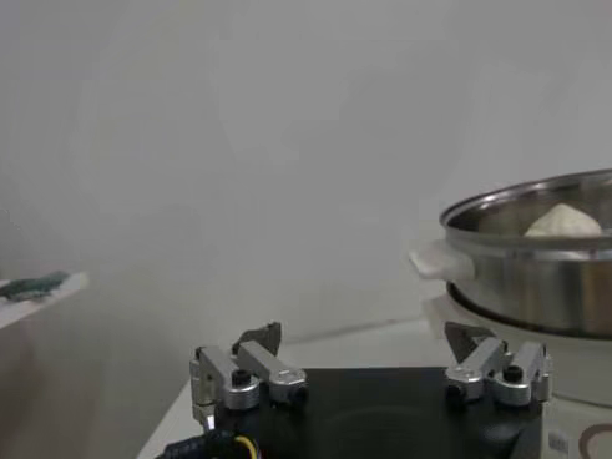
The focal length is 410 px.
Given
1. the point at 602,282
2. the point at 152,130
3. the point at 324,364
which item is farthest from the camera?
the point at 152,130

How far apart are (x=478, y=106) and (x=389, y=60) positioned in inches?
6.21

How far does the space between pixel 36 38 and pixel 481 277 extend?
74.5 cm

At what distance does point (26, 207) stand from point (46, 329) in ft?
0.732

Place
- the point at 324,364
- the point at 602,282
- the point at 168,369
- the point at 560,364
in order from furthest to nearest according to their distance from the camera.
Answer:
1. the point at 168,369
2. the point at 324,364
3. the point at 560,364
4. the point at 602,282

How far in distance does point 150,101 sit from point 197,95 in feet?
0.255

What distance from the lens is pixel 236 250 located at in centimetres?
71.5

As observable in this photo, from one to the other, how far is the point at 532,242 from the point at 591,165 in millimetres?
485

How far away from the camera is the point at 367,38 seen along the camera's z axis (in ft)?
2.051

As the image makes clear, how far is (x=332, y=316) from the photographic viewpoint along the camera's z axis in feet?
2.374

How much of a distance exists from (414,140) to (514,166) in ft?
0.557

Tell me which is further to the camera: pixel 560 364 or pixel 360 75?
pixel 360 75

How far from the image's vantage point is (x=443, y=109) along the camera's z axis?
633 millimetres

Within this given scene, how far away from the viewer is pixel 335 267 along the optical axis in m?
0.704

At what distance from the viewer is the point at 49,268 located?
0.755 meters

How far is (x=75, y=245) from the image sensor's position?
0.741 meters

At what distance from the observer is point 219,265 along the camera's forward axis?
723 mm

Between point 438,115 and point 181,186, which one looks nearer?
point 438,115

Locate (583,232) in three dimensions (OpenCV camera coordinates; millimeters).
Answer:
(289, 3, 399)

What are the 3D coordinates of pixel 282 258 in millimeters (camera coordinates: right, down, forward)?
(-39, 50, 710)

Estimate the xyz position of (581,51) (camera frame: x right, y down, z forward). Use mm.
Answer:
(427, -275, 595)

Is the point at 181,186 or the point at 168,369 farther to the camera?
the point at 168,369

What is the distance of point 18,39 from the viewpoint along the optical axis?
2.227 ft
